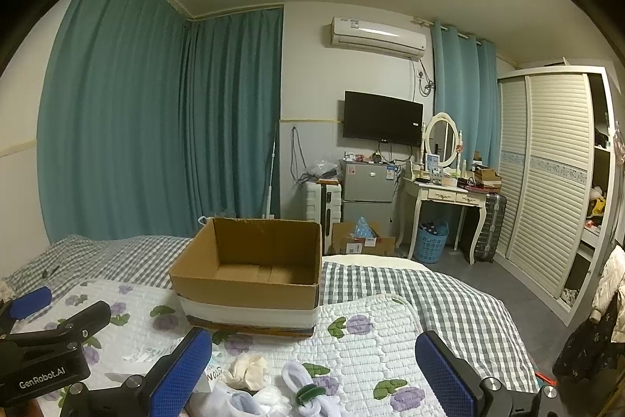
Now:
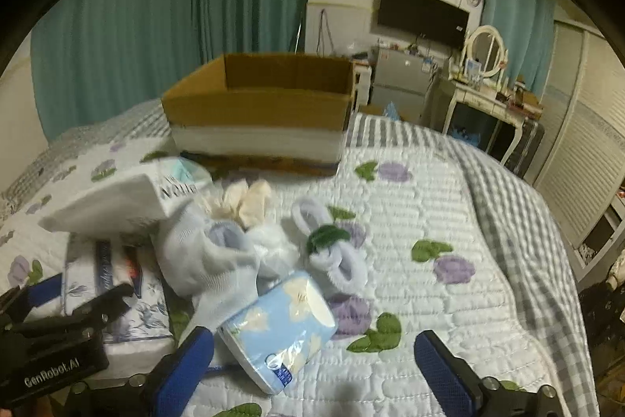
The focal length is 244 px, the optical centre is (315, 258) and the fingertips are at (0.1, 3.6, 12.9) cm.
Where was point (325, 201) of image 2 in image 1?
[306, 359]
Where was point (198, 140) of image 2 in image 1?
[201, 311]
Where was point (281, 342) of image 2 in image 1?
out of view
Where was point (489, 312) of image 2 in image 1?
out of view
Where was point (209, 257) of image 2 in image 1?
out of view
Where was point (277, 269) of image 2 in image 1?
out of view
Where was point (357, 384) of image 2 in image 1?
out of view
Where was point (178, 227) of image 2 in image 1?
[210, 397]
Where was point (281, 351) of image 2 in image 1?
out of view
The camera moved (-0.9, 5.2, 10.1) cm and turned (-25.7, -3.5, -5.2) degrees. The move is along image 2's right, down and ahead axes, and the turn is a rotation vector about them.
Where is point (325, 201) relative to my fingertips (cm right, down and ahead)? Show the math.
Same point in image 1: (306, 359)
Lens distortion: too large to triangulate
Estimated depth ≈ 27.0 cm
Right of the camera ≈ 1.2 cm
Down from the camera ≈ -6.5 cm
Offset = (right, down, depth) - fingertips = (1.2, -6.5, 27.0) - (0.1, 3.6, 12.9) = (1.1, -10.1, 14.1) cm
Between the fingers? no
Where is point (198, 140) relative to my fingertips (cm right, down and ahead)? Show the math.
Same point in image 1: (201, 311)
Lens distortion: too large to triangulate
Estimated depth ≈ 24.5 cm
Right of the camera ≈ -14.2 cm
Down from the camera ≈ -14.3 cm
Offset = (right, down, depth) - fingertips = (-14.2, -14.3, 24.5) - (0.1, 3.6, 12.9) = (-14.3, -17.9, 11.6) cm
Between the fingers? no
